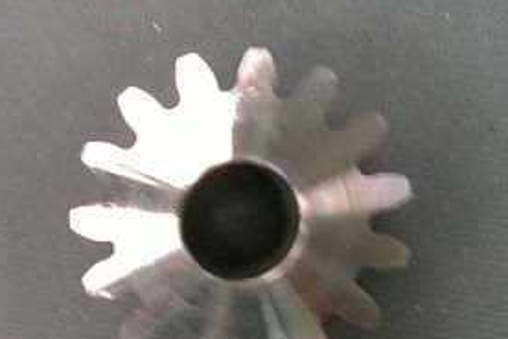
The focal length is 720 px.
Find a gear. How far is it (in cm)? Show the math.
Location: (236, 225)
Edges: (70, 212), (368, 221)
Size in the image = √((368 - 70)² + (221 - 212)²) = 298 px
Real size ≈ 3.8 cm
Distance from the camera = focal length · real size / size in the image = 720 · 3.8 / 298 = 9.2 cm
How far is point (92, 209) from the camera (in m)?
0.09
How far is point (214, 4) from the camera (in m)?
0.11
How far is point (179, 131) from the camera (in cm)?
8.7
